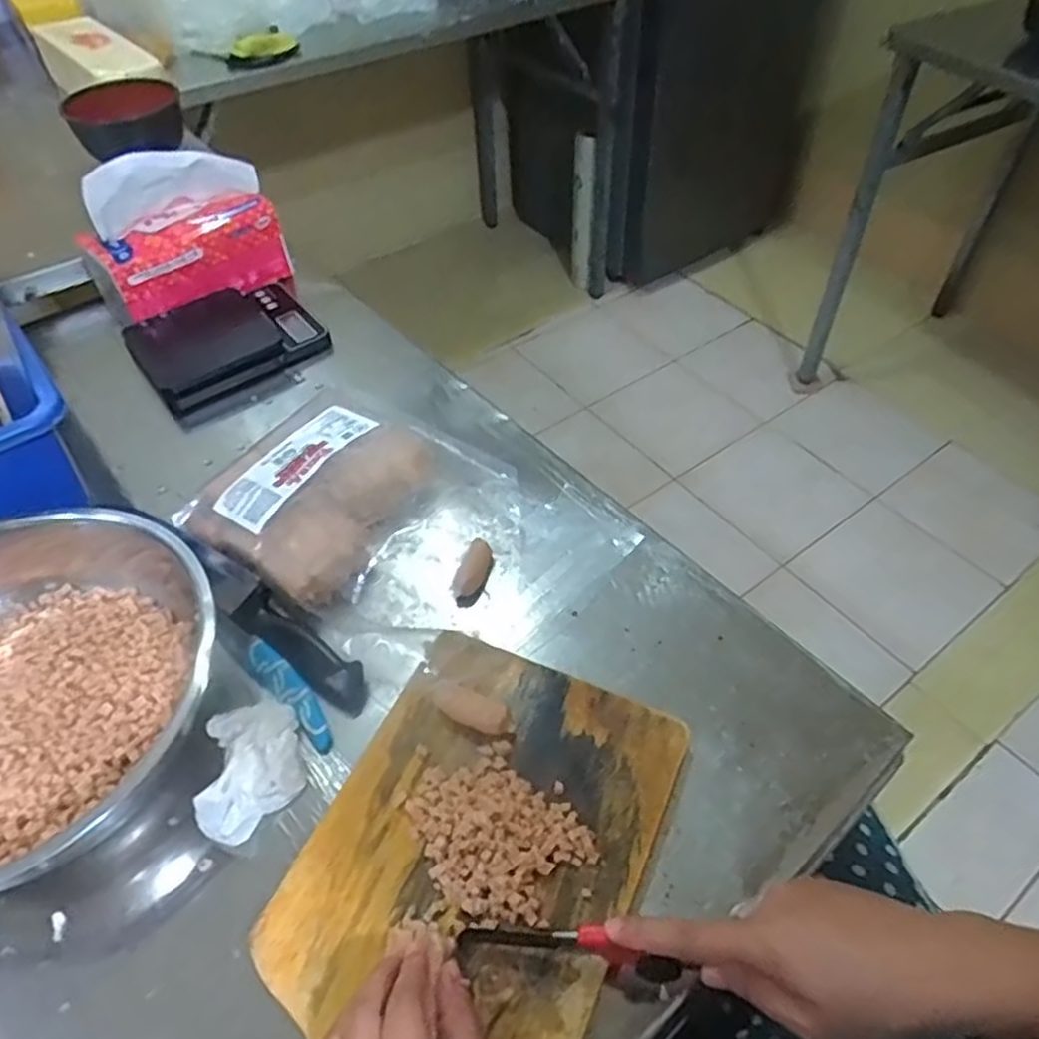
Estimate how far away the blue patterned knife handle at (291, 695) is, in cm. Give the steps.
Edge pixels: (249, 645), (333, 744)
True size ≈ 9.0 cm
Size in pixels = √((333 - 249)² + (744 - 645)²) = 130 px
Focal length ≈ 720 px
Depth = focal length · true size / size in pixels = 720 · 9.0 / 130 = 49.8 cm
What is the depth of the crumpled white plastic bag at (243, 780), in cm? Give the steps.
Edge pixels: (243, 706), (242, 844)
True size ≈ 8.9 cm
Size in pixels = √((243 - 242)² + (844 - 706)²) = 138 px
Depth = focal length · true size / size in pixels = 720 · 8.9 / 138 = 46.4 cm
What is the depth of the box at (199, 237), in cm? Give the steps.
Edge pixels: (79, 247), (272, 203)
True size ≈ 20.8 cm
Size in pixels = √((272 - 79)² + (247 - 203)²) = 198 px
Depth = focal length · true size / size in pixels = 720 · 20.8 / 198 = 75.6 cm
